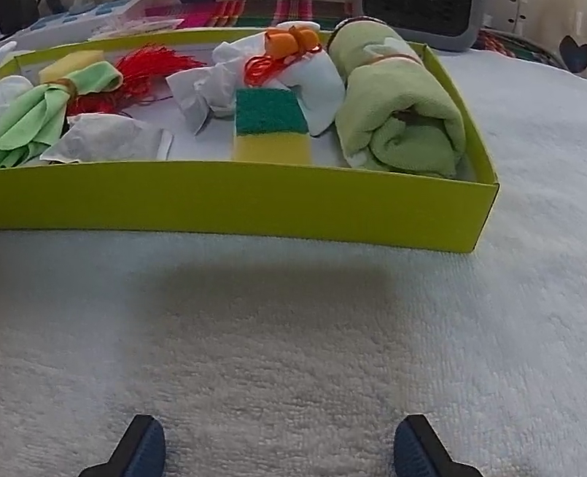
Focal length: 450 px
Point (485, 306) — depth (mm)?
148 millimetres
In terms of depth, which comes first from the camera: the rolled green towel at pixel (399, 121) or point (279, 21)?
the rolled green towel at pixel (399, 121)
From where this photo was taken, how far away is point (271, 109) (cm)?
18.0 centimetres
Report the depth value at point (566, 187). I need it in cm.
20.9 centimetres
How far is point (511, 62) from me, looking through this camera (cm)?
35.7 centimetres
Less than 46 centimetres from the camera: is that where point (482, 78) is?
yes
